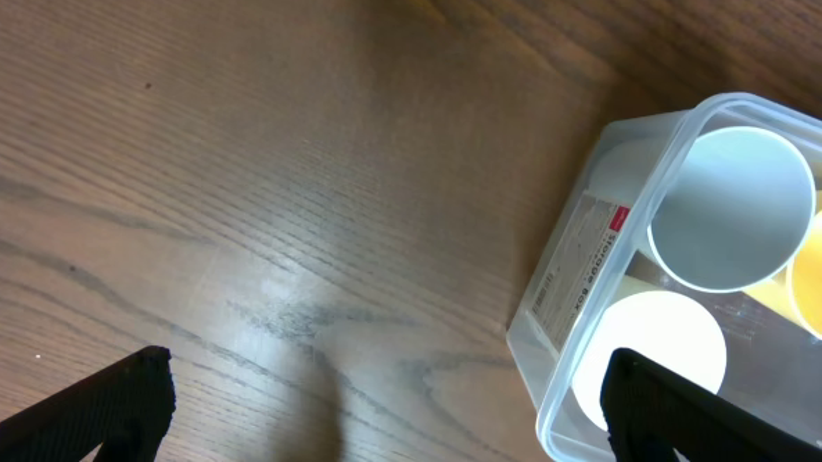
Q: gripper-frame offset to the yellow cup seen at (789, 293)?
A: Right: 0.195 m, then down: 0.056 m, then forward: 0.104 m
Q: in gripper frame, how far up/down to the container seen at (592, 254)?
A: Down: 0.050 m
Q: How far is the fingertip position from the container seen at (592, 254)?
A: 0.178 m
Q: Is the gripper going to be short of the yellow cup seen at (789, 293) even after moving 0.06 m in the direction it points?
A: Yes
